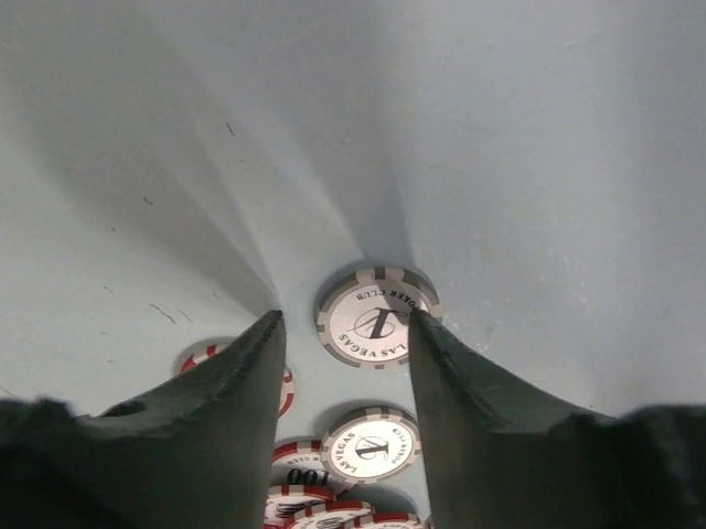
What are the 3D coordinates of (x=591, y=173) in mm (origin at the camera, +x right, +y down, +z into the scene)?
(66, -25, 131)

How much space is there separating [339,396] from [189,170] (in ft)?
0.312

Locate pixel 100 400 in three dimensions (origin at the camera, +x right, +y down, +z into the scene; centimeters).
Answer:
(-8.9, 4.8, 16.5)

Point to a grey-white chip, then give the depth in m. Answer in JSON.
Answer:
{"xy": [377, 316], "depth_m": 0.149}

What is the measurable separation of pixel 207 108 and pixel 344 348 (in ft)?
0.276

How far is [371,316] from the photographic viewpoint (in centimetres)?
14.9

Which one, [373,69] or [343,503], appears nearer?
[373,69]

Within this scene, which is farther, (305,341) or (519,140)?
(305,341)

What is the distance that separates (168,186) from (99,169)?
0.68 inches

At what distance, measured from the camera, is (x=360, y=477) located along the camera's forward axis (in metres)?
0.190

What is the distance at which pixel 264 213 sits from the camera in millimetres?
130

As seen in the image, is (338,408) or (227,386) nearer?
(227,386)

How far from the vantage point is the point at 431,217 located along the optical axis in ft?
0.443

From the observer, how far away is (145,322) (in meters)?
0.147

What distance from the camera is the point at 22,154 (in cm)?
11.7

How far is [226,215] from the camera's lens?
0.426 feet

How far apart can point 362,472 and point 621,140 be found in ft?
0.485

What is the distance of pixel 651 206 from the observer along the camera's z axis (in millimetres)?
138
